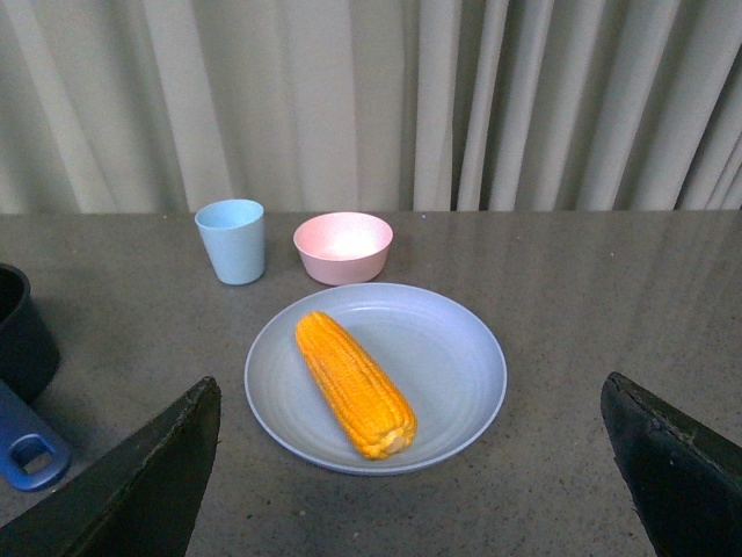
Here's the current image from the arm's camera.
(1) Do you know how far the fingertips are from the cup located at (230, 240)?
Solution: approximately 17.7 inches
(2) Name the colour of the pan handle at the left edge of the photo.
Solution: Blue
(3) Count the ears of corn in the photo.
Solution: One
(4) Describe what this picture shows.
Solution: An ear of corn lies on a pale round plate on a dark table, with a light blue cup and a small pink bowl behind it, part of a dark pan with a blue handle at the left, and a light curtain in the background.
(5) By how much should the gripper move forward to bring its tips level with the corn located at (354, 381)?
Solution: approximately 7.7 inches
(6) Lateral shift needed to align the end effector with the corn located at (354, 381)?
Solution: left by 0.9 inches
